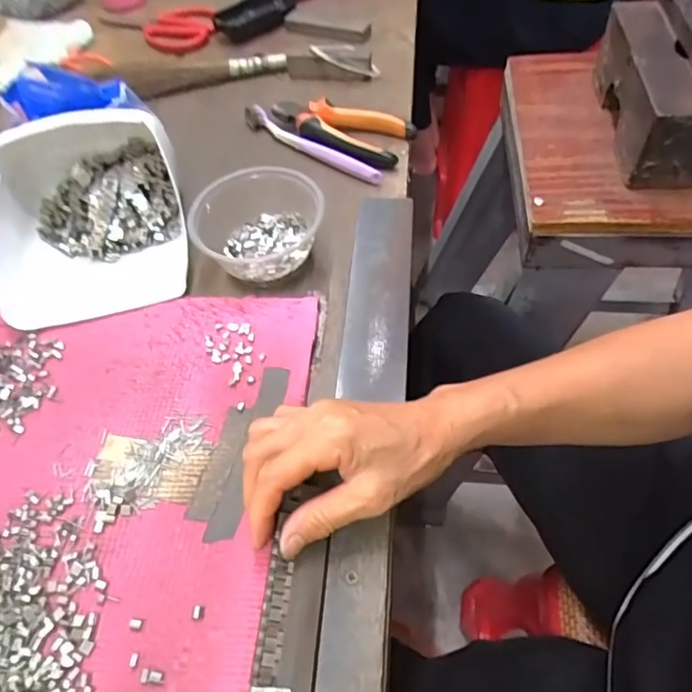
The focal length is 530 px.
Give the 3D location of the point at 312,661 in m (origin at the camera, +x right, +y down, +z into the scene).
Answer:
(-0.017, 0.167, 0.283)

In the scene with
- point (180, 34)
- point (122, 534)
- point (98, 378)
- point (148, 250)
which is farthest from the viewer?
point (180, 34)

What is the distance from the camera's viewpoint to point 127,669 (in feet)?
0.94

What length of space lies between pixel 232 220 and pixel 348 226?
103mm

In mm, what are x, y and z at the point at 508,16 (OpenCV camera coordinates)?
(317, -644, 1046)

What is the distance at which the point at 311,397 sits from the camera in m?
0.38

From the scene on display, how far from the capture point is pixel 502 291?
62.1 cm

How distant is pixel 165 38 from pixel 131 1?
13.1cm

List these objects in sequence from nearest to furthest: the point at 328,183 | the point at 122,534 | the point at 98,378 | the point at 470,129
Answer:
the point at 122,534 → the point at 98,378 → the point at 328,183 → the point at 470,129

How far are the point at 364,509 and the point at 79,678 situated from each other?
0.18 metres

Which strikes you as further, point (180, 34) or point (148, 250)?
point (180, 34)

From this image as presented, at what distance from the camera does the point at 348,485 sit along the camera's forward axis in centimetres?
29.6

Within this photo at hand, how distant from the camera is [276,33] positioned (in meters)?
0.69

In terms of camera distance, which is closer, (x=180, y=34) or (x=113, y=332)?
(x=113, y=332)

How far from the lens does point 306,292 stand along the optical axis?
1.438 ft

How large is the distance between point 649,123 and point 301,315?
1.182 ft

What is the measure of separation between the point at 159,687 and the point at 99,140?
17.25 inches

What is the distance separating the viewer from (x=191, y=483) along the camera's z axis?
345 mm

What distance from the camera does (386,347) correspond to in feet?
1.30

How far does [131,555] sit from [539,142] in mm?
540

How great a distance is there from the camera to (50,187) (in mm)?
502

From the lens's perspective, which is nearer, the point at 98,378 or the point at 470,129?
the point at 98,378

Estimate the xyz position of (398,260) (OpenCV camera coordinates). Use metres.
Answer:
(0.043, -0.071, 0.444)
